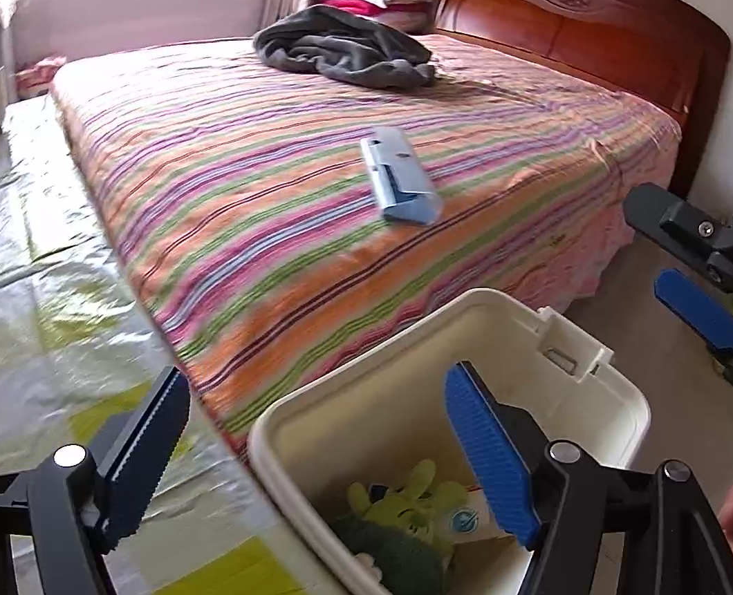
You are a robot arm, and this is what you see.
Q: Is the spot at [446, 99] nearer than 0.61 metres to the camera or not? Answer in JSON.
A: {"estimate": false}
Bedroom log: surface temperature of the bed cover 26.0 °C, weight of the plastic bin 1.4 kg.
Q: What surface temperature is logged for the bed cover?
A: The bed cover's logged surface temperature is 26.0 °C.
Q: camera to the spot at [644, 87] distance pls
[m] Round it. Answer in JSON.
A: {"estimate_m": 1.44}
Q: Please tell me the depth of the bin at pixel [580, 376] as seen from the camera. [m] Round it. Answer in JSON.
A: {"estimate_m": 0.28}
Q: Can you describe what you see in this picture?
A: Black gripper fingers with blue pads are in front of an open cream bin holding soft toys, next to a bed with a dark grey cloth and a light blue object on it.
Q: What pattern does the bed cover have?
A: Multicoloured stripes
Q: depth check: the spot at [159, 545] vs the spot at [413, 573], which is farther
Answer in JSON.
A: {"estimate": "spot at [413, 573]"}
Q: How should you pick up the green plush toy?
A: Squeeze its soft body gently and lift it straight up.
